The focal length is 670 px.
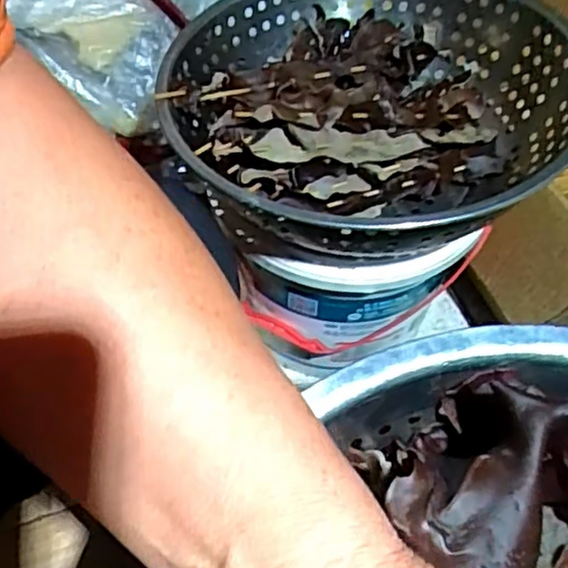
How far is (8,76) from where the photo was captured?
0.665 feet

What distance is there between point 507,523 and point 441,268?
1.075 feet

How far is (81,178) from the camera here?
196 mm

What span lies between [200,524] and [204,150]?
15.77 inches

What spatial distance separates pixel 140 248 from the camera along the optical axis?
0.194 m

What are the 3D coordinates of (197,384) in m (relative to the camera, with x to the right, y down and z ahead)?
(-0.024, 0.027, 0.180)

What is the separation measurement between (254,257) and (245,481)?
39.6cm

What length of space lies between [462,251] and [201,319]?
41.2 centimetres

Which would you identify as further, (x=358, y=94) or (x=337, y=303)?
(x=337, y=303)

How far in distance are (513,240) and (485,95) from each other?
0.139m

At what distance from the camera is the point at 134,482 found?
18.1 cm

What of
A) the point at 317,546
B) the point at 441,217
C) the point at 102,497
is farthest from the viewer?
the point at 441,217

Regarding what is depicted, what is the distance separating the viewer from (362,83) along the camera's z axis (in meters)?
0.556

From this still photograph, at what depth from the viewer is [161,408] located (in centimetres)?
17.6

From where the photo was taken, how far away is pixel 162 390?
0.177 metres

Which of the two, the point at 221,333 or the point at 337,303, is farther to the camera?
the point at 337,303

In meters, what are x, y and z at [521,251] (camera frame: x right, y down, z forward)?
(0.225, -0.030, 0.641)

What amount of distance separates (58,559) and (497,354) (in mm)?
504

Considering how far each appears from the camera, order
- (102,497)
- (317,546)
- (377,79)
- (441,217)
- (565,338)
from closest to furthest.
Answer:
(317,546) → (102,497) → (565,338) → (441,217) → (377,79)

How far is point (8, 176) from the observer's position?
0.627 feet

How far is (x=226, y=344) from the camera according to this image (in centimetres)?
19.1

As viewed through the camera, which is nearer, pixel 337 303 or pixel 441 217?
pixel 441 217

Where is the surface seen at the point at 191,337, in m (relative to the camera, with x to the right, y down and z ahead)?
(-0.026, 0.015, 0.186)
